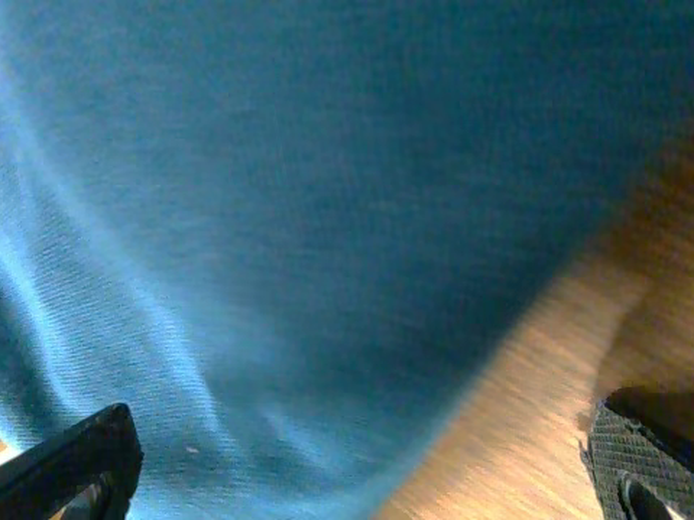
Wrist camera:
depth at the spot at pixel column 453, row 484	124 mm
distance from the spot at pixel column 642, row 249 to the spot at pixel column 81, row 467	103 mm
foreground pick, the spot at pixel column 430, row 449 vs the spot at pixel column 657, row 249	the spot at pixel column 657, row 249
measured depth of the spot at pixel column 641, row 230	81 mm
distance from camera to the spot at pixel column 81, row 467	79 mm
the spot at pixel column 642, row 249 depth value	81 mm
